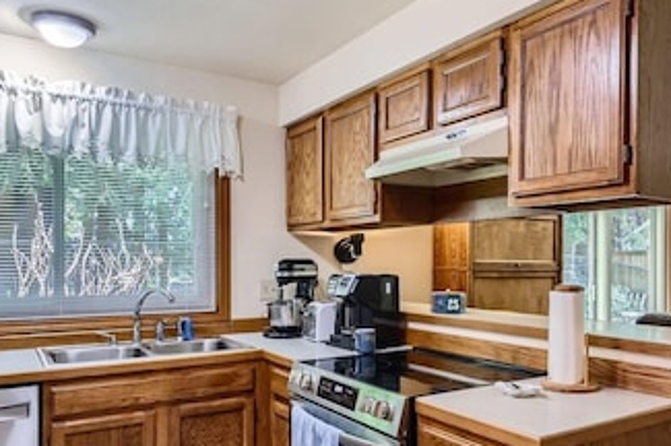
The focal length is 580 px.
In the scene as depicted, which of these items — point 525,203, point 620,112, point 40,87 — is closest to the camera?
point 620,112

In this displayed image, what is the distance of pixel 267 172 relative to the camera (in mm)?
3565

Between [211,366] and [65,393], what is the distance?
1.92ft

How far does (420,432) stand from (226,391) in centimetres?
127

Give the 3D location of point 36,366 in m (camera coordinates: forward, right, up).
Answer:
(2.41, -1.19, -0.59)

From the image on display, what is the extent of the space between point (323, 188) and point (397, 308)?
81 cm

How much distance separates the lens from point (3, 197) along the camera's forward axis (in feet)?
9.60

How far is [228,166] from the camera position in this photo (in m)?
3.35

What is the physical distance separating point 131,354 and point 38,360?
474 mm

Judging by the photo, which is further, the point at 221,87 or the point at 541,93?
the point at 221,87

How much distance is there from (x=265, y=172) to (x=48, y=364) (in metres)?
1.61

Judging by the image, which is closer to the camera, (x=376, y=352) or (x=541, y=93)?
(x=541, y=93)

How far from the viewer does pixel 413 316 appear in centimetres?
276

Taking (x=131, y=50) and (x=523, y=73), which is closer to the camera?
(x=523, y=73)

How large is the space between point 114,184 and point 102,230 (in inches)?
9.8

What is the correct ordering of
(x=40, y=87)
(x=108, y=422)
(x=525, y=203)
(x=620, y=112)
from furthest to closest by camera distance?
1. (x=40, y=87)
2. (x=108, y=422)
3. (x=525, y=203)
4. (x=620, y=112)

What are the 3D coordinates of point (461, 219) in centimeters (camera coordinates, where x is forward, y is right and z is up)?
(278, 63, 1)

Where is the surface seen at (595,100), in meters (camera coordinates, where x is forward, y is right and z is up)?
(1.70, 0.79, 0.37)

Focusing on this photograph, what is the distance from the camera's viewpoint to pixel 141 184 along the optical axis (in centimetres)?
324

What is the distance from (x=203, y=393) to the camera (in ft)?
8.54

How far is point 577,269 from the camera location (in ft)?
17.7

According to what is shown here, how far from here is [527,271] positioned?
3528 mm

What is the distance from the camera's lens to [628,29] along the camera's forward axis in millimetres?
1622
